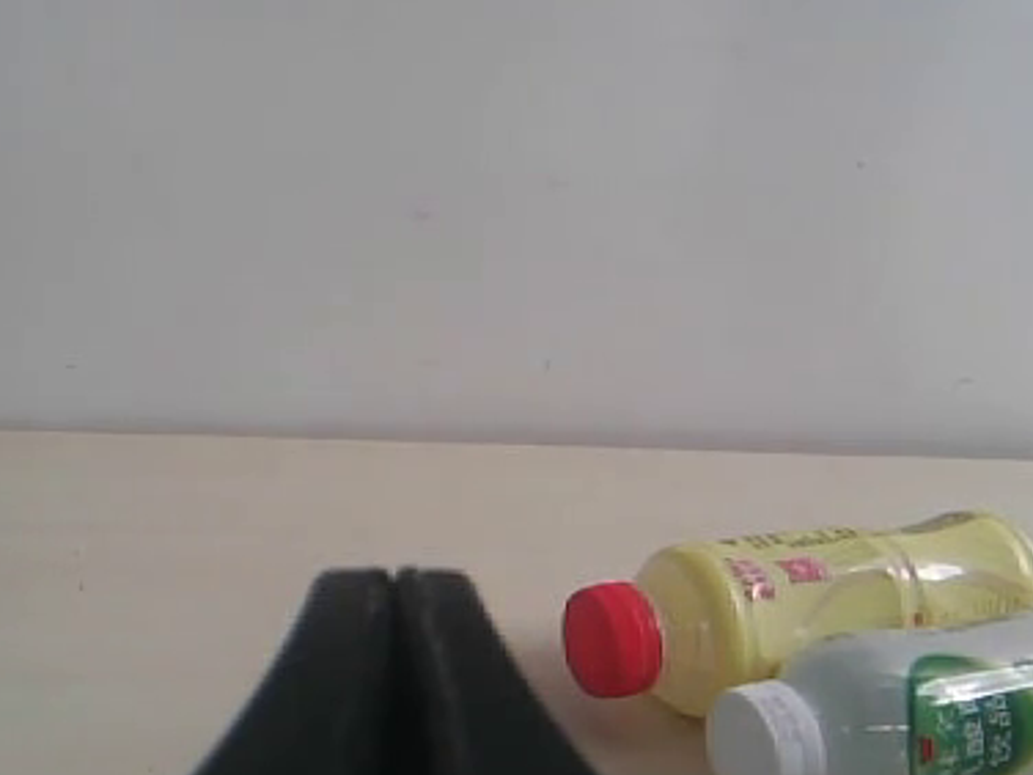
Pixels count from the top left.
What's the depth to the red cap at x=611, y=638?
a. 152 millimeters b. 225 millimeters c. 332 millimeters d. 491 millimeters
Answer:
d
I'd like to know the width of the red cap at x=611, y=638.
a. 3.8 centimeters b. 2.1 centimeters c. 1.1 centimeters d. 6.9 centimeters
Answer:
a
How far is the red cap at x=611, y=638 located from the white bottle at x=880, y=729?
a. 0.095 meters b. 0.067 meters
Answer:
a
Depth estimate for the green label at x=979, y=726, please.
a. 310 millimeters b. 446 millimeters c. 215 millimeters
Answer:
b
